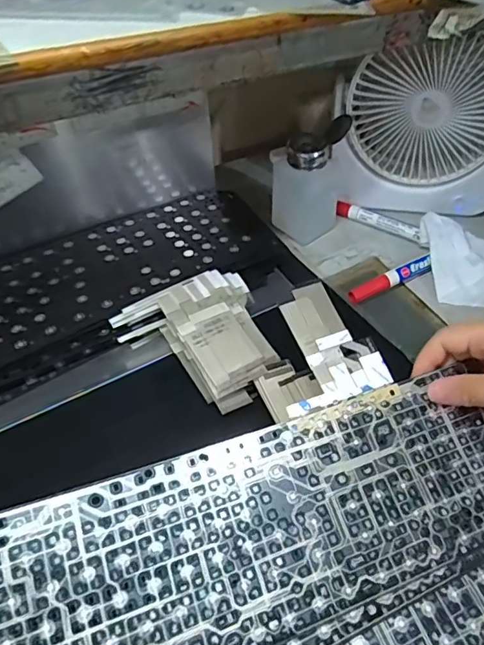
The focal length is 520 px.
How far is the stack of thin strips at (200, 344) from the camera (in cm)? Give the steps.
Opposite edges: (169, 286), (235, 410)
Actual size ≈ 11.5 cm
Size in the image = √((235 - 169)² + (410 - 286)²) = 140 px
Depth = focal length · actual size / size in the image = 520 · 11.5 / 140 = 42.7 cm
